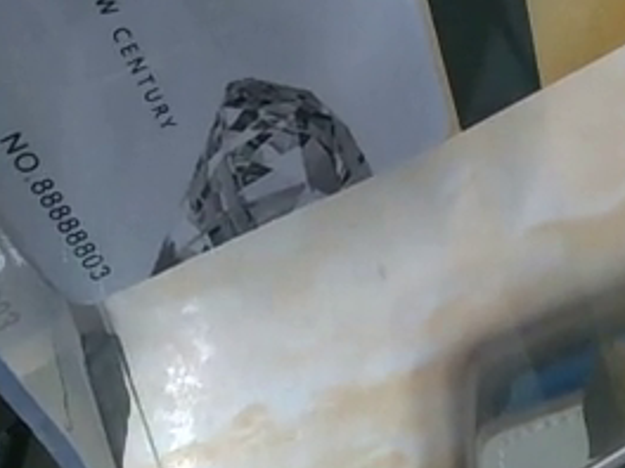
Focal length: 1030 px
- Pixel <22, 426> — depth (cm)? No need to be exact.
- Roughly 11 cm.
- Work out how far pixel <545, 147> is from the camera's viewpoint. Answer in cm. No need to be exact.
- Roughly 16 cm.
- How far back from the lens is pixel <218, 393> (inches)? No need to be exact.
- Roughly 7 in.
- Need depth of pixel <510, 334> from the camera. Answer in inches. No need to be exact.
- Roughly 7 in.
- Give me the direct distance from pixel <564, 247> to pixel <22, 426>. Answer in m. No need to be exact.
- Roughly 0.10 m.
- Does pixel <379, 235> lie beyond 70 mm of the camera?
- Yes.
